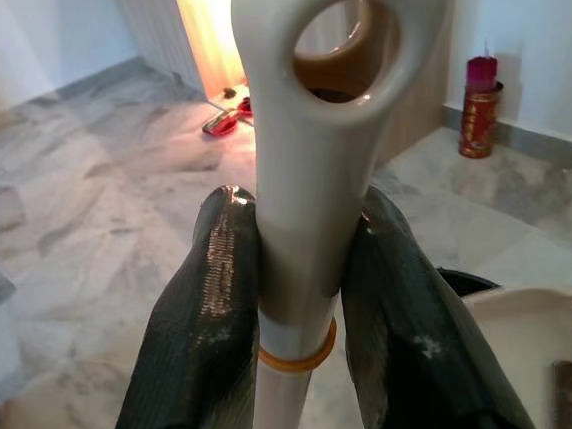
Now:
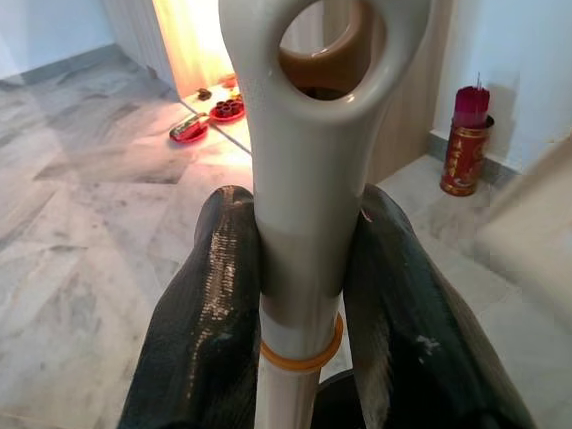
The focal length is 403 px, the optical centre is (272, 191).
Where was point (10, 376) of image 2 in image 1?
[94, 333]
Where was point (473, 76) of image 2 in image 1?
[481, 46]
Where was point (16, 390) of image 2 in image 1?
[102, 343]
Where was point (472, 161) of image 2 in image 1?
[486, 124]
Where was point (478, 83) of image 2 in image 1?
[486, 52]
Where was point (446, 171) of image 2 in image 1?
[463, 136]
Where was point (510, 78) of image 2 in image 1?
[515, 46]
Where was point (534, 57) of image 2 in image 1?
[534, 24]
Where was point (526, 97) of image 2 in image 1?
[530, 61]
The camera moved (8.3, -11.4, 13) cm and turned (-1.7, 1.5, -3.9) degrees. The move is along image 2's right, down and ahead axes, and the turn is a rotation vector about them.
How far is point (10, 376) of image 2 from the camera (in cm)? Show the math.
In image 1: (94, 333)
Lens distortion: small
With the camera's turn undone = (94, 333) rotated by (1.7, -1.5, 3.9) degrees = (74, 309)
Parallax in y = 309 - 376 = -67 px
Pixels from centre = 309 - 191 = 118 px
Depth = (focal length * move down - pixels from centre * move ahead) / parallax = (403 * (-11.4) - 118 * 13) / (-67) = (-4594.2 - 1534) / (-67) = -6128.2 / (-67) = 91.5 cm
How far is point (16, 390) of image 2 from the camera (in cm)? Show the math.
In image 1: (102, 343)
Lens distortion: small
With the camera's turn undone = (102, 343) rotated by (1.7, -1.5, 3.9) degrees = (82, 319)
Parallax in y = 319 - 390 = -71 px
Pixels from centre = 319 - 191 = 128 px
Depth = (focal length * move down - pixels from centre * move ahead) / parallax = (403 * (-11.4) - 128 * 13) / (-71) = (-4594.2 - 1664) / (-71) = -6258.2 / (-71) = 88.1 cm
